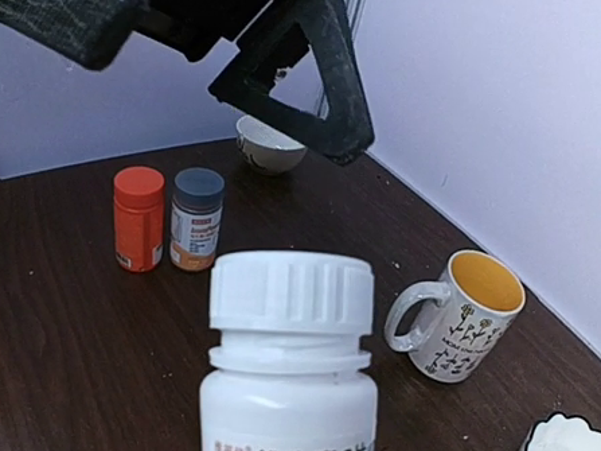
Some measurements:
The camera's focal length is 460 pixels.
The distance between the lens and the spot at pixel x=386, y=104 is 82 cm.
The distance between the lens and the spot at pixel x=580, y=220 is 57 cm.
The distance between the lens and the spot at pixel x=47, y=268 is 45 cm.
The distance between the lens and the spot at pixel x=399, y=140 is 81 cm.
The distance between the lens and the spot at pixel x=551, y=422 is 39 cm.
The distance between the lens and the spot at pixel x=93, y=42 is 7 cm.
